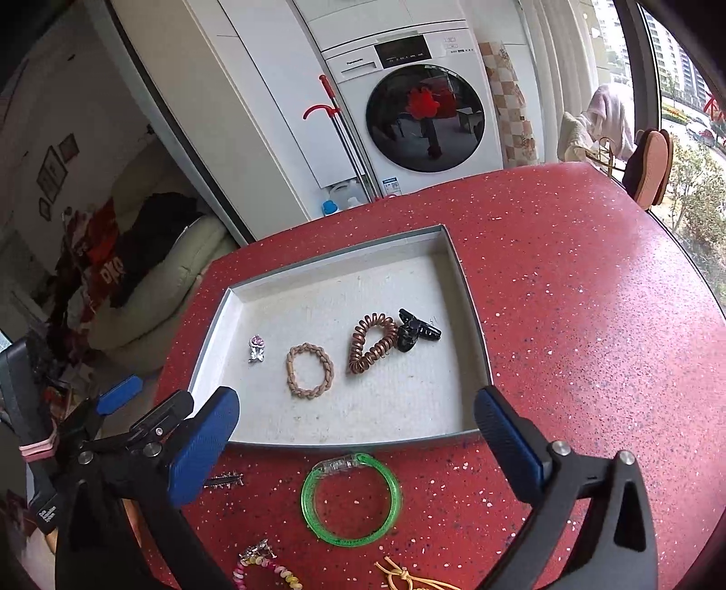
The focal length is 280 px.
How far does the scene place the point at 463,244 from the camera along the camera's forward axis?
0.296 metres

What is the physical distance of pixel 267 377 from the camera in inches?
10.72

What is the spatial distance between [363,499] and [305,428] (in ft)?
0.262

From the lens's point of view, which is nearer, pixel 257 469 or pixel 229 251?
pixel 257 469

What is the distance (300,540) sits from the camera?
15.9cm

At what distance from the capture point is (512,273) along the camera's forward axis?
0.805 feet

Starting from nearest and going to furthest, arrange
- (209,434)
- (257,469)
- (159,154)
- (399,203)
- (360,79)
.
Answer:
(209,434)
(257,469)
(399,203)
(360,79)
(159,154)

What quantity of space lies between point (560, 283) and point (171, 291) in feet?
3.442

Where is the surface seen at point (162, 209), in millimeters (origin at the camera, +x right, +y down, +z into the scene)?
(-913, -474, 1024)

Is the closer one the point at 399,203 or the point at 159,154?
the point at 399,203

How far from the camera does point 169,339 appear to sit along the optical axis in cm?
98.8

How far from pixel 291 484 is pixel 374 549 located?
88 mm

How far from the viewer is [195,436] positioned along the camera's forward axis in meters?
0.072

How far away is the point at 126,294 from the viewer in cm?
95.1

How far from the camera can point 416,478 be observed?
0.168m

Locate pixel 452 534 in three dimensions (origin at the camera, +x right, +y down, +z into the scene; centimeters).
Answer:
(6.4, 14.9, 13.2)

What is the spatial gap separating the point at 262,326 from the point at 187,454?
27.2 centimetres

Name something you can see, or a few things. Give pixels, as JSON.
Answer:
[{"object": "green bangle", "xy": [352, 499]}, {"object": "beaded bracelet", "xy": [269, 563]}, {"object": "yellow cord", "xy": [407, 579]}]
